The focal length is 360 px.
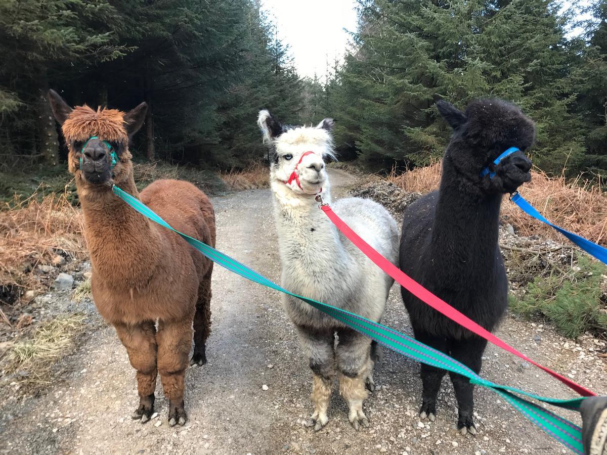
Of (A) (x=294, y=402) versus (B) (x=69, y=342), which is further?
(B) (x=69, y=342)

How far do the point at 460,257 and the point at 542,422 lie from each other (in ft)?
3.07

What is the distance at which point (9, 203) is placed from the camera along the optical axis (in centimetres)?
580

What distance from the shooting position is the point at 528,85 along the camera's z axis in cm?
966

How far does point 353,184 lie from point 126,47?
815 centimetres

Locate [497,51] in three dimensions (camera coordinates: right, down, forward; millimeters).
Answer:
(5443, -4946, 10008)

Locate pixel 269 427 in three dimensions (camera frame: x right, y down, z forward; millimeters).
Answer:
(-245, 1438, 2557)

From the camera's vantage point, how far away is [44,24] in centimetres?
575

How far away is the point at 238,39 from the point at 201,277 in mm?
9962

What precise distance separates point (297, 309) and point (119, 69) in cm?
972

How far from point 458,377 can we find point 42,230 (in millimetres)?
5930

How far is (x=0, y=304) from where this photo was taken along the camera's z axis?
157 inches

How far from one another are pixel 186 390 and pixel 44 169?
668 centimetres

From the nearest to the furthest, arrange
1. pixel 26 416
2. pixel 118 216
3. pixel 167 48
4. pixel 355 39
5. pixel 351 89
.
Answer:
pixel 118 216, pixel 26 416, pixel 167 48, pixel 355 39, pixel 351 89

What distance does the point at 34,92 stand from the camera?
7.48 m

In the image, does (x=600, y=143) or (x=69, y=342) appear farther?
(x=600, y=143)

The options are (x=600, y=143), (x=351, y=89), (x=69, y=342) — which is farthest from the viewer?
(x=351, y=89)

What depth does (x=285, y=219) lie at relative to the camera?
2.27 m

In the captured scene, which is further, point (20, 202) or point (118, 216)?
point (20, 202)

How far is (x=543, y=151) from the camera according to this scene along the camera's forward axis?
384 inches

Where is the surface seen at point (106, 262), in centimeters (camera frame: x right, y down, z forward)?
(-117, 21, 211)

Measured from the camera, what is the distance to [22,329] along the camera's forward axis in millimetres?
3697

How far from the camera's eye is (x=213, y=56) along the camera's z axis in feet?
34.8
